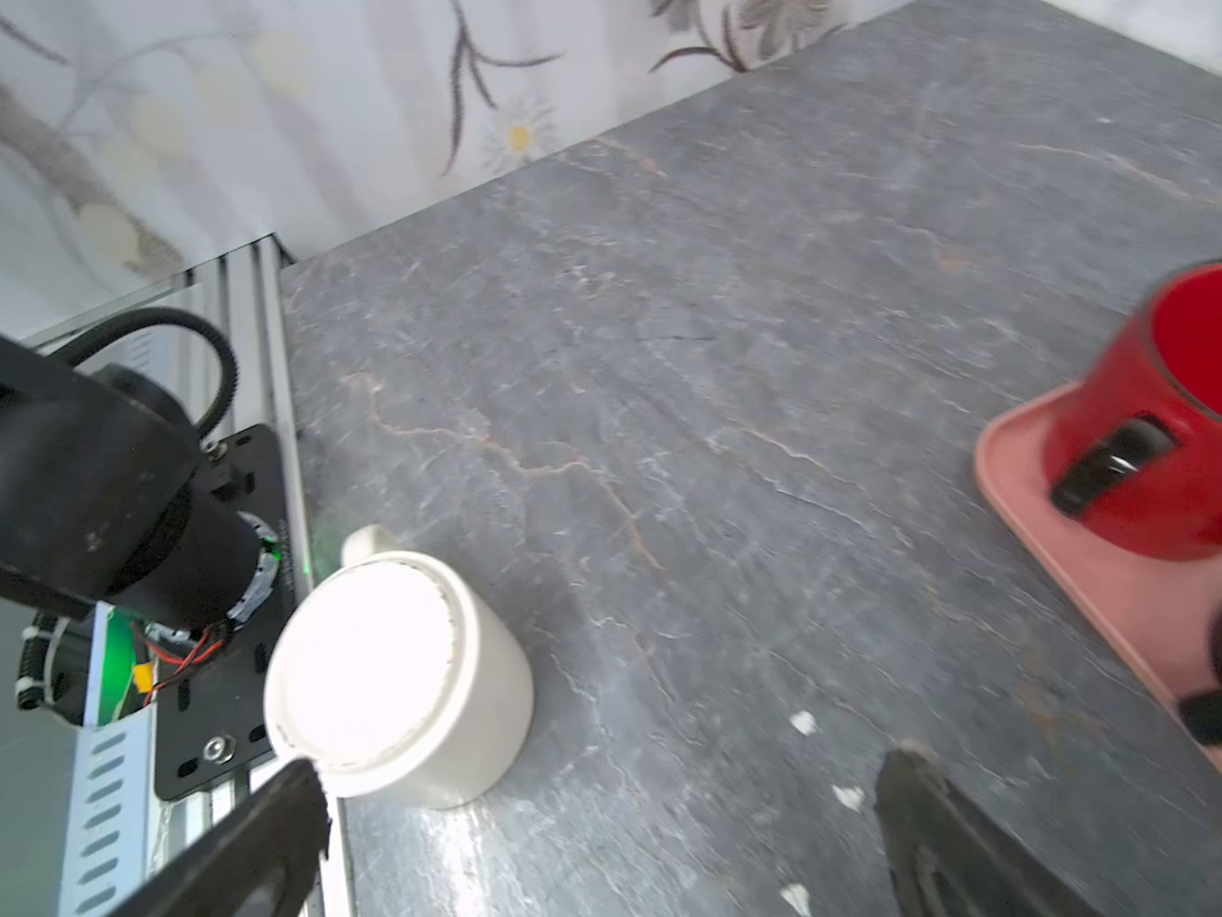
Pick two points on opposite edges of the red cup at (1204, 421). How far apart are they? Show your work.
Real span ≈ 11.1 cm
Opposite edges: (1204, 265), (1204, 556)
Span in the image = 556 - 265 = 291 px
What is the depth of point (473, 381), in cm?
37.0
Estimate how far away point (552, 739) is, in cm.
25.4
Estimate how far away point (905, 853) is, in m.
0.090
